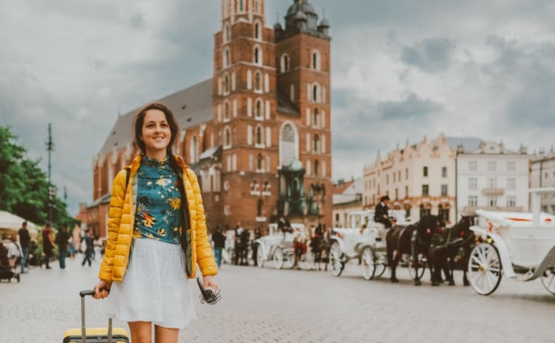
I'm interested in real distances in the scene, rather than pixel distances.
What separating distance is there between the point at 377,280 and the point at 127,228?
50.6 feet

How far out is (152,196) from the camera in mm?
3918

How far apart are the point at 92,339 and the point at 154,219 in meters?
1.28

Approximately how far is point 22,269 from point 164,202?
22248 millimetres

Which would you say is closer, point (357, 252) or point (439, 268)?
point (439, 268)

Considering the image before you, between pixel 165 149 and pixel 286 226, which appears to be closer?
pixel 165 149

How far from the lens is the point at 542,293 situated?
14.0 metres

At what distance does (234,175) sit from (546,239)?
68056mm

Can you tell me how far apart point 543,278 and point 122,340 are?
457 inches

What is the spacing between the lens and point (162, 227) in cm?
391

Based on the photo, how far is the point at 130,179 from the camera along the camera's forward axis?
3925 mm

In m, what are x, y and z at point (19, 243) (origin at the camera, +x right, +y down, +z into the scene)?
(-8.48, 2.37, 23.06)

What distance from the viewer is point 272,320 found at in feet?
30.5

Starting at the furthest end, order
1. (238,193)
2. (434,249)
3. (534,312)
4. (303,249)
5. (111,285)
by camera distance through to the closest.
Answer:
(238,193) > (303,249) > (434,249) > (534,312) > (111,285)

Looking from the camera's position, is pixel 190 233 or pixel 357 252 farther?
pixel 357 252

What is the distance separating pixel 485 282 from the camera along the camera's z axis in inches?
520

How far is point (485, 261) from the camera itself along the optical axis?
13130 millimetres

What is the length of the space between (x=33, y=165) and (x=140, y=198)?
168 ft

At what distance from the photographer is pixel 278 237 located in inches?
1136

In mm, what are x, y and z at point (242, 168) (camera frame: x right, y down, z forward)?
(-3952, -354, 78986)

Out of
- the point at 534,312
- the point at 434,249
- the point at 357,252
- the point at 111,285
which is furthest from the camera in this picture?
the point at 357,252

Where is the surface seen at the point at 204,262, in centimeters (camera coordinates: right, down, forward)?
(-42, 52, 396)

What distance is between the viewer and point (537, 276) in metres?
11.7
